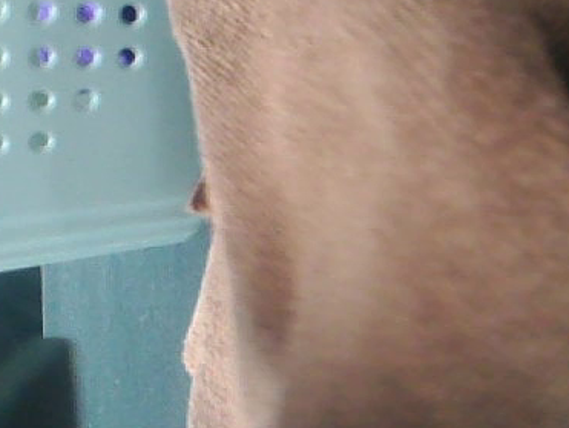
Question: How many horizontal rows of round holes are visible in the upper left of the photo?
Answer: Four rows

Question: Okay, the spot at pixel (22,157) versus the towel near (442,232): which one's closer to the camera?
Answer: Between the spot at pixel (22,157) and the towel near (442,232), the lens is nearest to the towel near (442,232).

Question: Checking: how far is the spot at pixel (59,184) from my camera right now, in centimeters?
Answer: The estimated depth of the spot at pixel (59,184) from the camera is 18.4 cm.

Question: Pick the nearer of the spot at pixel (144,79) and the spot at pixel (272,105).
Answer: Between the spot at pixel (144,79) and the spot at pixel (272,105), the one closer to the camera is the spot at pixel (272,105).

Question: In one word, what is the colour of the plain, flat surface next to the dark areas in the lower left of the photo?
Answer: Teal

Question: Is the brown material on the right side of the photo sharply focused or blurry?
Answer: Mostly blurry

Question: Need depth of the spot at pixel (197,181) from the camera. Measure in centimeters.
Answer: The spot at pixel (197,181) sits 20.1 cm from the camera.

